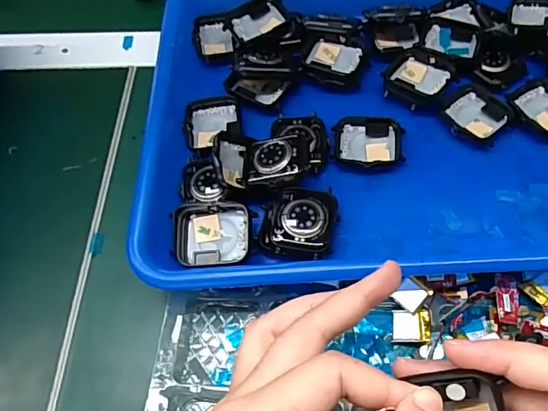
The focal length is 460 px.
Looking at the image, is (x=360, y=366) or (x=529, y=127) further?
(x=529, y=127)

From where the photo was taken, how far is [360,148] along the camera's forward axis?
0.30 m

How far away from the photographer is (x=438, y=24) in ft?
1.11

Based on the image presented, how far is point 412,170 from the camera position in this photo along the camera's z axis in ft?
0.96

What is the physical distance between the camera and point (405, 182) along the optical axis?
0.29 m

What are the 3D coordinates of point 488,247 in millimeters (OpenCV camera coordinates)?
(129, 25, 261)

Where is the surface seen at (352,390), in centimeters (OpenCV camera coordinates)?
(2.8, 6.4, 15.4)

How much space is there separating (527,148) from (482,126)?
3.3cm

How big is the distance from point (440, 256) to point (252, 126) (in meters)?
0.15

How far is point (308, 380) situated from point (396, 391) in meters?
0.03

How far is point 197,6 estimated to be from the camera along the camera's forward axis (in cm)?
36.3

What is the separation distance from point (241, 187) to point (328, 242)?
6.7 cm

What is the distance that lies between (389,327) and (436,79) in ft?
0.57

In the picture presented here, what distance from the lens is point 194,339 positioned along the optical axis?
0.897 ft

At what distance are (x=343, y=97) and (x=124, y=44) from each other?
19.4 cm

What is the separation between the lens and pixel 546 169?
0.917ft

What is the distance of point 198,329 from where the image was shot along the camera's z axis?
27.6cm

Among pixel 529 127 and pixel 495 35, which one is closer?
pixel 529 127

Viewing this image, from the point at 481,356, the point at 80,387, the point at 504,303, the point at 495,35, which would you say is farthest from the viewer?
the point at 495,35

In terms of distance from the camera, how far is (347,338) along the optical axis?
0.26 metres

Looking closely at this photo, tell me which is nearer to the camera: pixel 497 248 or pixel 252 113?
pixel 497 248

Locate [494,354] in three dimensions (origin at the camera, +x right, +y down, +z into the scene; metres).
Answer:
(0.076, 0.052, 0.148)

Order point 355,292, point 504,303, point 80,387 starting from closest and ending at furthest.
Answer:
point 355,292 → point 504,303 → point 80,387
